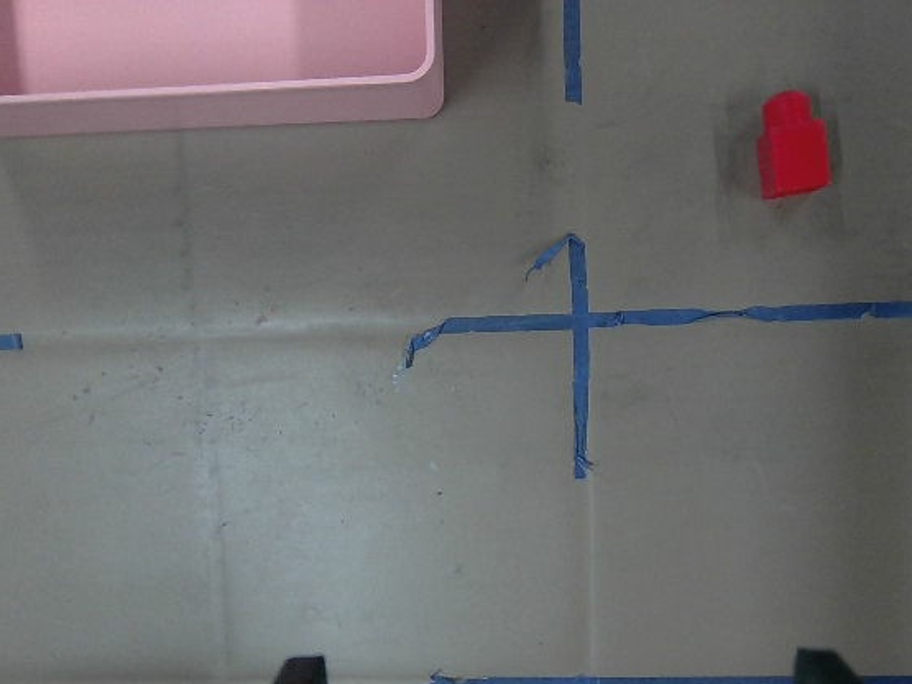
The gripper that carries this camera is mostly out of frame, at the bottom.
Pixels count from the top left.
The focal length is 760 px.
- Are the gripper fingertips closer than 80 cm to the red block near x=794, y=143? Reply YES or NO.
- YES
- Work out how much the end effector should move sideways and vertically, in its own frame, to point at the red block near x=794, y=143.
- right by 15.6 cm / up by 17.0 cm
